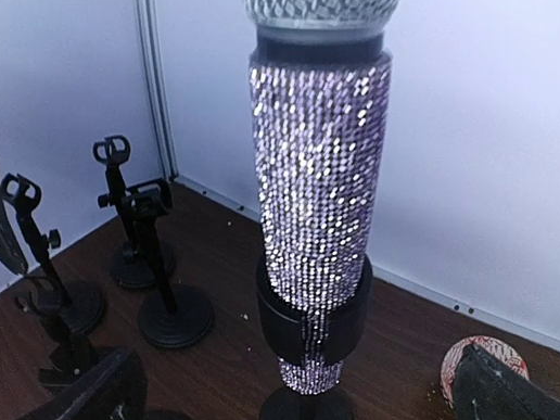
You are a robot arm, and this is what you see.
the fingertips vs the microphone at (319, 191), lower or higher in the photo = lower
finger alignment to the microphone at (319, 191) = right by 0.01 metres / up by 0.04 metres
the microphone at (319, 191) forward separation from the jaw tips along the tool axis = 0.03 metres
